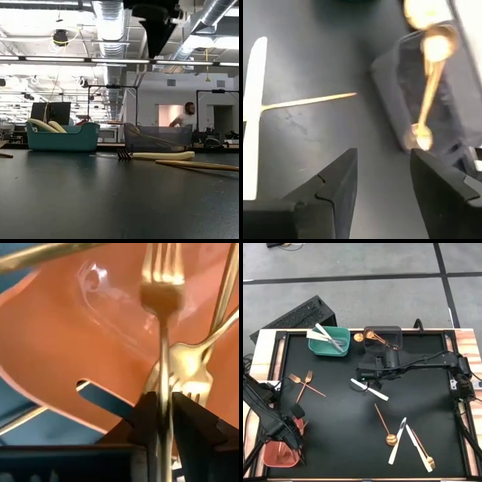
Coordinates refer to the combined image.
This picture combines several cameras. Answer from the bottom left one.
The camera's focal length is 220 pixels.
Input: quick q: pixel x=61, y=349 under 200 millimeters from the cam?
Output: yes
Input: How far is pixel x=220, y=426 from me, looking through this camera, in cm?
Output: Estimated at 6.5 centimeters.
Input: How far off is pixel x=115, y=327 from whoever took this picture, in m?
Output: The camera is 0.164 meters from pixel x=115, y=327.
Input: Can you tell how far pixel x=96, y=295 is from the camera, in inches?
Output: About 5.9 inches.
